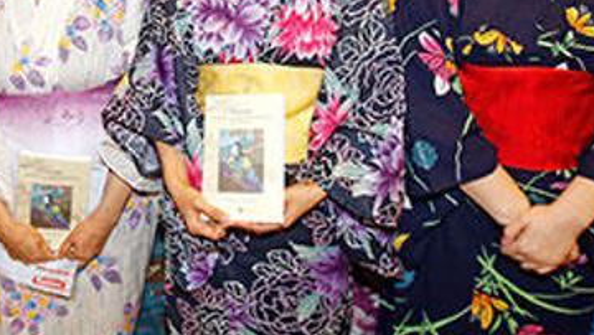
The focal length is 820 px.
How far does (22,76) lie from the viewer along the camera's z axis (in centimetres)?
186

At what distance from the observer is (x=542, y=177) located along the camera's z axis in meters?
1.68

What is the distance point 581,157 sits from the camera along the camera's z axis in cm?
168

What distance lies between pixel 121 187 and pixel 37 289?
33cm

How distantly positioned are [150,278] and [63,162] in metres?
0.69

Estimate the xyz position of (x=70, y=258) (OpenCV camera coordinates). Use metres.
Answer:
(-0.54, 0.21, 1.95)

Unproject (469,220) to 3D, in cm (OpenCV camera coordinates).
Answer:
(36, 11, 176)

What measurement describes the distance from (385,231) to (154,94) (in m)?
0.59

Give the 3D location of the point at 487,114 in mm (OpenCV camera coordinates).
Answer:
(390, -111, 1688)

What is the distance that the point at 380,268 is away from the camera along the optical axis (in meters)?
1.78

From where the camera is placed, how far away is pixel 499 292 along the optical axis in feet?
5.78

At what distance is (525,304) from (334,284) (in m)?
0.41

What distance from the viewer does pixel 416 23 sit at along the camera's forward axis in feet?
5.54

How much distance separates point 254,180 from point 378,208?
265mm

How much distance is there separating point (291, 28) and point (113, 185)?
59 cm

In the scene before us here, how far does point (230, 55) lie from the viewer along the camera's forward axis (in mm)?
1695

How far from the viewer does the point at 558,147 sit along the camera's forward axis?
1.67 meters

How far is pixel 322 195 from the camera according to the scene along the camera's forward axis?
1.73 meters
